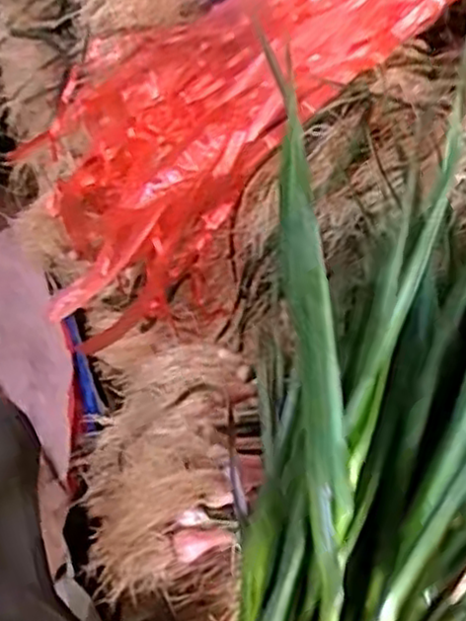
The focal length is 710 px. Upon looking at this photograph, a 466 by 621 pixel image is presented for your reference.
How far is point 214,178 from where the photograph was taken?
0.594 meters

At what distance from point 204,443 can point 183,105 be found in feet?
1.066

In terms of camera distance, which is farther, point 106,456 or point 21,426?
point 106,456

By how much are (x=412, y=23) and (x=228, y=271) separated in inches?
9.98

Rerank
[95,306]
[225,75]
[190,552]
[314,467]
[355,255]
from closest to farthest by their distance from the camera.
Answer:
[314,467]
[190,552]
[355,255]
[225,75]
[95,306]

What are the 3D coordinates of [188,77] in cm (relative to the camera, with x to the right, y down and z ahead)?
(-4.0, -21.0, 65.2)

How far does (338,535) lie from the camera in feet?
1.006

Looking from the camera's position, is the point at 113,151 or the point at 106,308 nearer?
the point at 113,151

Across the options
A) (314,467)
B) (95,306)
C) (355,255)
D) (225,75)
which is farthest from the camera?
(95,306)

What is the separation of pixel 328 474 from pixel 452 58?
399mm

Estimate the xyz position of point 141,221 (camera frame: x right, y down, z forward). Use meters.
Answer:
(-0.081, -0.080, 0.648)

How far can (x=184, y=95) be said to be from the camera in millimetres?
645

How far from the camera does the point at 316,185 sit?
0.526 m

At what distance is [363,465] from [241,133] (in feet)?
1.056

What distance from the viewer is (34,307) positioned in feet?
3.717

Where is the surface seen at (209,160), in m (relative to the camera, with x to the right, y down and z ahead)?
(-0.019, -0.126, 0.601)

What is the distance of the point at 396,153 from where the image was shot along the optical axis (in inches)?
19.51

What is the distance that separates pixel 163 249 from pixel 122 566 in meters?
0.312

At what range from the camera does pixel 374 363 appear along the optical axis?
35.2 centimetres

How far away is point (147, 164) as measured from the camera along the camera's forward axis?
2.240 ft

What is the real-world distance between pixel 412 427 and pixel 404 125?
0.254 metres

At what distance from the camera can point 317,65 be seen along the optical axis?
54.0cm

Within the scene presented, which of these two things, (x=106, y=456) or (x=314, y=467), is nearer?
(x=314, y=467)
